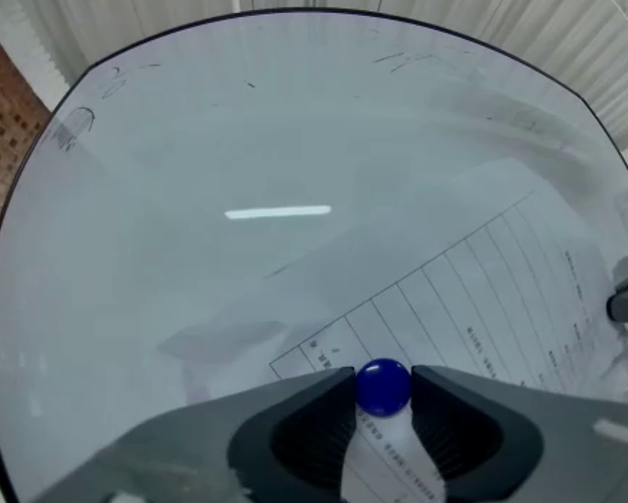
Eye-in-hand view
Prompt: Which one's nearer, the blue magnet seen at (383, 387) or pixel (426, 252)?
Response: The blue magnet seen at (383, 387).

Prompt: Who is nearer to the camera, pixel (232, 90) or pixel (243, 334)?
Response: Pixel (243, 334).

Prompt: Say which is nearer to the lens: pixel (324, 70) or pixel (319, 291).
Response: Pixel (319, 291).

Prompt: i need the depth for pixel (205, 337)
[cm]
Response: 10.8 cm.

